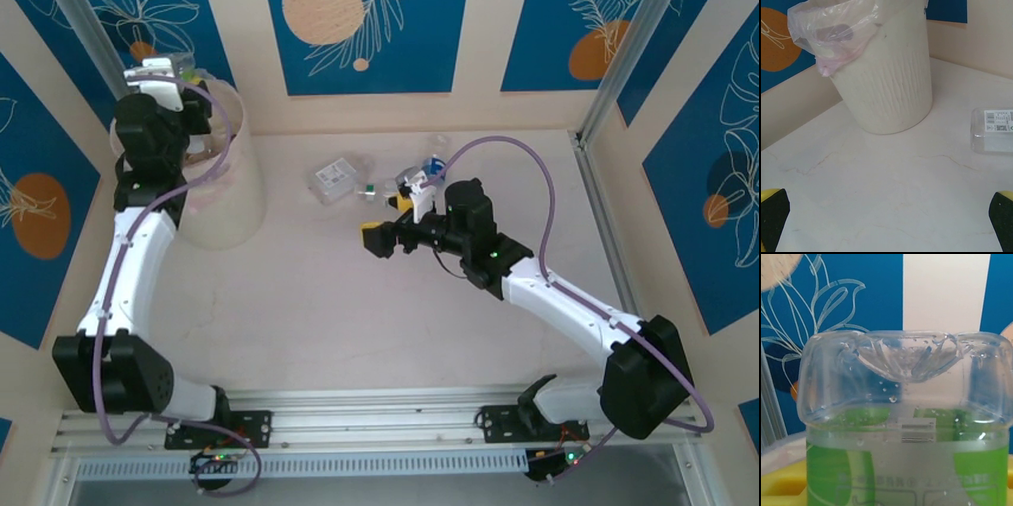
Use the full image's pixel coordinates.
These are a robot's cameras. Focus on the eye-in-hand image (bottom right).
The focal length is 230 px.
**Find the depth of the surface at x=1009, y=298. Measure in millimetres. Answer in JSON.**
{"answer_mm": 331}

**What distance separates the surface at x=980, y=284 from the camera? Measure in millimetres. Answer in JSON.**
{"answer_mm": 328}

**How far does the camera sit from the surface at x=777, y=323? Measure in millimetres. Answer in JSON.**
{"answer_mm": 399}

**What is the distance between the camera and the surface at x=957, y=289? Measure in millimetres. Answer in JSON.**
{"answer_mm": 335}

